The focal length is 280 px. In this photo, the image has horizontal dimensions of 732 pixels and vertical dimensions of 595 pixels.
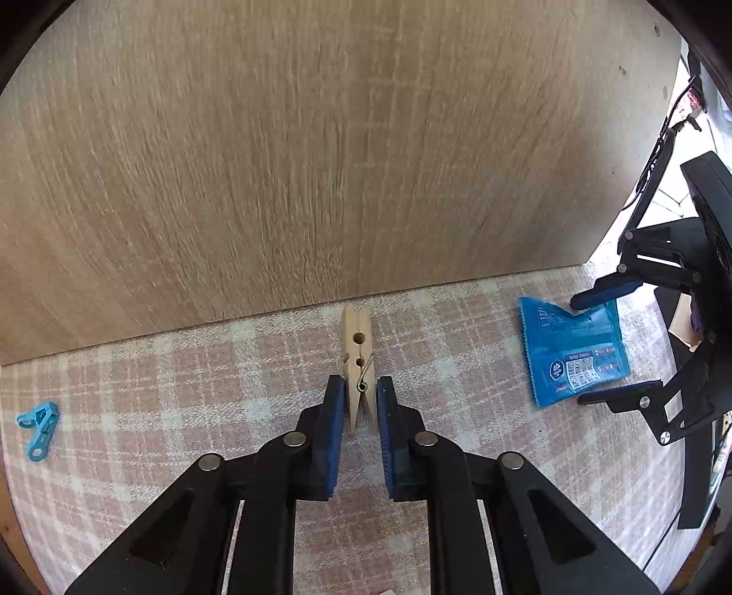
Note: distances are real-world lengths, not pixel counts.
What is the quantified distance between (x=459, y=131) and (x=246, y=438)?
0.498 feet

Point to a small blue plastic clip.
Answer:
(39, 423)

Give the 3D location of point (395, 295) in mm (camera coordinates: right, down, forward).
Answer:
(18, -8, 149)

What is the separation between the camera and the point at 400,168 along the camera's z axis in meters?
0.088

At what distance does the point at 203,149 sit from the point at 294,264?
6.1cm

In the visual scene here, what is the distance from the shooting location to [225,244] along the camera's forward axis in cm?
9.4

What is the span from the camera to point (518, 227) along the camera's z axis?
0.128 metres

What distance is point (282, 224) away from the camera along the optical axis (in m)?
0.096

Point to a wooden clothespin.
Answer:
[358, 361]

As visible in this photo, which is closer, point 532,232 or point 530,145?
point 530,145

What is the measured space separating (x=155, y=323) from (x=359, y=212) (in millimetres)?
115

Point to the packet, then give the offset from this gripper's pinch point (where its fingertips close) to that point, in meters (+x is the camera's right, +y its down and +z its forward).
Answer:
(571, 352), offset (0.137, -0.007, 0.015)

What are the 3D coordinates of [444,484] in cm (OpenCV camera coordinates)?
(2.0, 4.3, 5.8)

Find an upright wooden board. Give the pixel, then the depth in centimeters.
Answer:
[320, 160], 7.8 centimeters

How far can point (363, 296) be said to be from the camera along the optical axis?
0.481 feet

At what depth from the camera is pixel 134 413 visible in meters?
0.105

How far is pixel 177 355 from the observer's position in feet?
0.399

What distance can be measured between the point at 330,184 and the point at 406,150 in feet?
0.092

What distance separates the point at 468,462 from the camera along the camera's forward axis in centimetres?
7.0

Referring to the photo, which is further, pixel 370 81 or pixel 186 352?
pixel 186 352

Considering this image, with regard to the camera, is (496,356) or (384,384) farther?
(496,356)
